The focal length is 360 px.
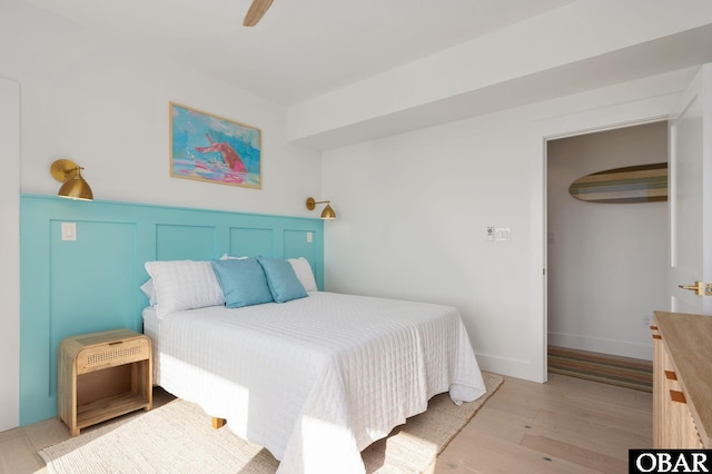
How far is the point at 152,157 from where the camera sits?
112 inches

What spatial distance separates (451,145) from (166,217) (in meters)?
2.58

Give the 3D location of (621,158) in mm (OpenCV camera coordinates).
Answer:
(2670, -789, 3590)

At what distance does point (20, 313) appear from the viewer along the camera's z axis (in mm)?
2176

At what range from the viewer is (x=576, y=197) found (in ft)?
12.4

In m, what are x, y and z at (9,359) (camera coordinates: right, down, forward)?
(-2.07, 0.73, 2.13)

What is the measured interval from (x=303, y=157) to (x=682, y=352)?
3.76 meters

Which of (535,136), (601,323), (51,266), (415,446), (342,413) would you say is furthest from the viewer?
(601,323)

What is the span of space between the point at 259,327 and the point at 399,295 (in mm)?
1970

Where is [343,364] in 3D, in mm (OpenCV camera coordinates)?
(-59, 589, 1650)

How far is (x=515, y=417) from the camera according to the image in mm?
2287

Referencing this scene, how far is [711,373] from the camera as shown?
2.55ft

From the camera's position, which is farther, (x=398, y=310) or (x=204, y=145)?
(x=204, y=145)

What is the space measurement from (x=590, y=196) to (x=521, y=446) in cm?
277

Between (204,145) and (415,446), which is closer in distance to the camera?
(415,446)

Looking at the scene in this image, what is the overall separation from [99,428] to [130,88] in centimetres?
236

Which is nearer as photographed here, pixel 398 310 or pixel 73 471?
pixel 73 471

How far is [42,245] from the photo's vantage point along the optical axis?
7.41 ft

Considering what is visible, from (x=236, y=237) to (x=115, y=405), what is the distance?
159 centimetres

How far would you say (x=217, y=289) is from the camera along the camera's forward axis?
273 centimetres

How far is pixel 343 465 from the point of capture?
1.49m

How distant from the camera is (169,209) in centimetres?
289

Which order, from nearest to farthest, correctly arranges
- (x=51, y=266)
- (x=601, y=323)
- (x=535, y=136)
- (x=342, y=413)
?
(x=342, y=413) < (x=51, y=266) < (x=535, y=136) < (x=601, y=323)
